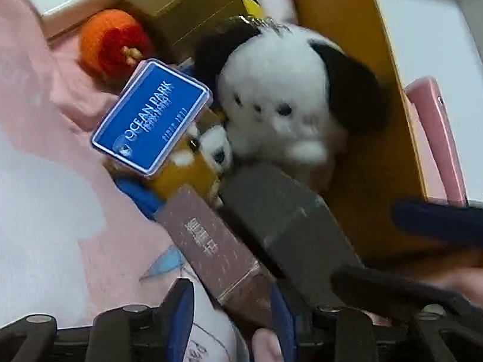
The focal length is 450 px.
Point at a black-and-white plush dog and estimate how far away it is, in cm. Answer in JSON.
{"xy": [287, 98], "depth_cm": 22.2}
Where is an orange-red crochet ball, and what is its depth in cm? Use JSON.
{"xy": [109, 45], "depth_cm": 24.1}
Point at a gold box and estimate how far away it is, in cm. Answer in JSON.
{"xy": [187, 4], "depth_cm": 25.0}
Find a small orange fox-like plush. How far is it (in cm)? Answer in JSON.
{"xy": [192, 170], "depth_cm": 22.5}
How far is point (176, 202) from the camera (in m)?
0.208
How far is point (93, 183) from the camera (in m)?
0.175
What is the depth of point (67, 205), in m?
0.152
